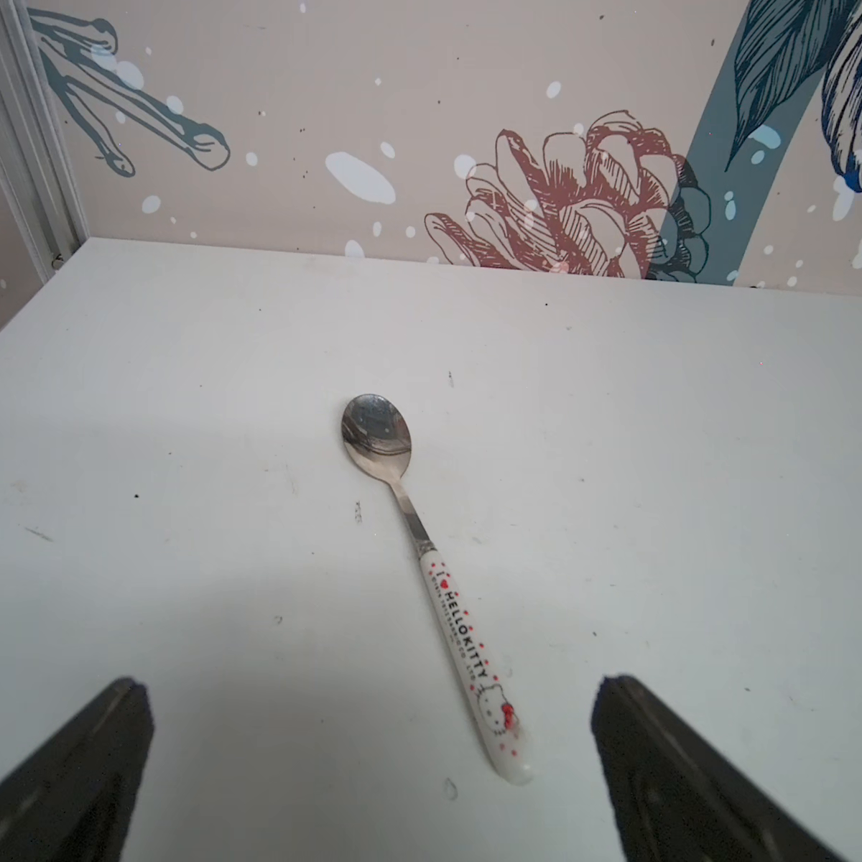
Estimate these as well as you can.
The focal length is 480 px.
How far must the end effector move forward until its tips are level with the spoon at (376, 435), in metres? 0.158
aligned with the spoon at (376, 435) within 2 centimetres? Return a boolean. false
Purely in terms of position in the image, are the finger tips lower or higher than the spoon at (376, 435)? lower
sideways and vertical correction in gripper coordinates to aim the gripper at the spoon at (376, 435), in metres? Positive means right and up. (0.001, -0.031)
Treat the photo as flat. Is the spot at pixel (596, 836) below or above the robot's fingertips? below
